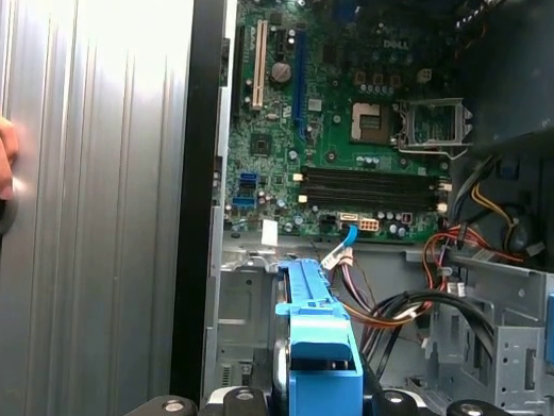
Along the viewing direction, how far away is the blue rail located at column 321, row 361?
12.1 cm

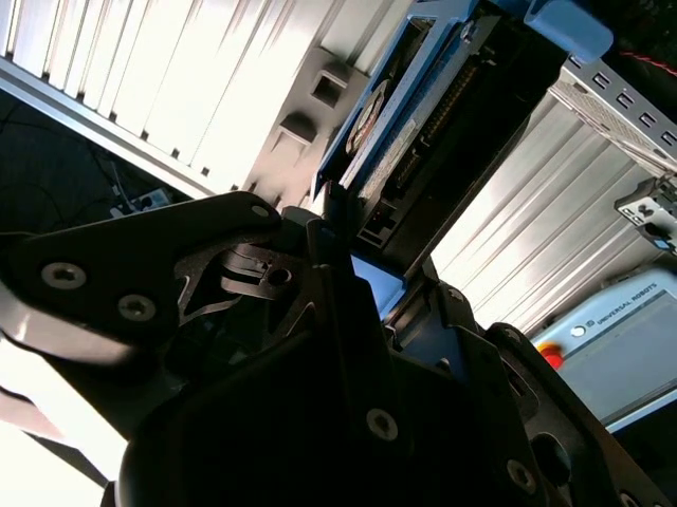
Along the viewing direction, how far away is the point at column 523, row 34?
10.5 cm

